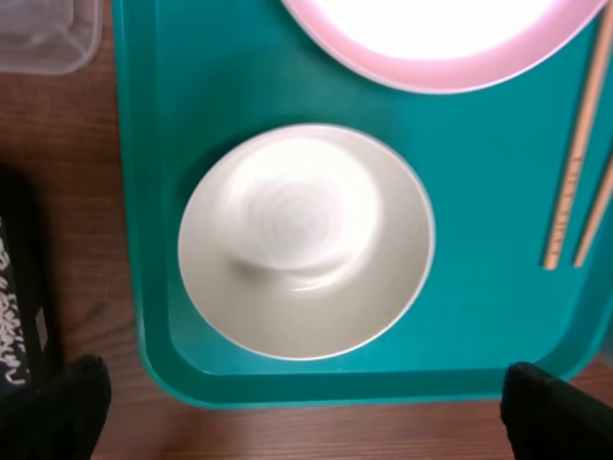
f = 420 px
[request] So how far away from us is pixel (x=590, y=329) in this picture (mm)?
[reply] 283 mm
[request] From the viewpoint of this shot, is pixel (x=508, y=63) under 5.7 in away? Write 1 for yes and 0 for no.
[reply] 0
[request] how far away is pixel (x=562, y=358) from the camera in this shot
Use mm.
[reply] 294 mm
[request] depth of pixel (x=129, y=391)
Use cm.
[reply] 27.2 cm
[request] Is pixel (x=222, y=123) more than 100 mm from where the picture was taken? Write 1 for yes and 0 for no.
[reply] 1
